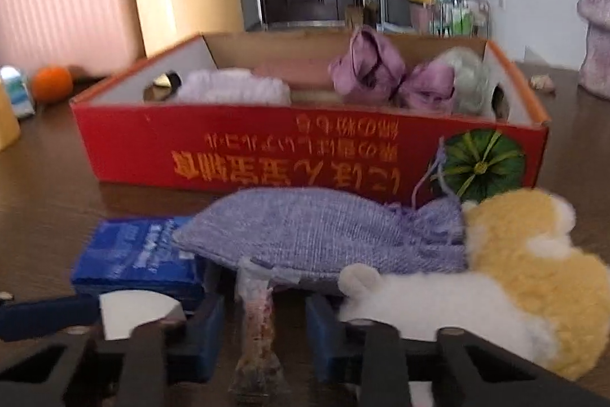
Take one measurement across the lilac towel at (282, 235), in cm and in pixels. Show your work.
True span ≈ 14.0 cm
Endpoints: (173, 237), (463, 234)
Apparent span = √((463 - 173)² + (237 - 234)²) = 290 px
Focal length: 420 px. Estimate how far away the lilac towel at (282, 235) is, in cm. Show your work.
Depth = focal length · true span / apparent span = 420 · 14.0 / 290 = 20.3 cm
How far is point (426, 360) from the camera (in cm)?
9.0
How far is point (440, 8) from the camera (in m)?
1.795
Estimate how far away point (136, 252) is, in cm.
21.2
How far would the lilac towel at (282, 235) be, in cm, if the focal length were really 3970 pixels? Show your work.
Depth = focal length · true span / apparent span = 3970 · 14.0 / 290 = 191.7 cm
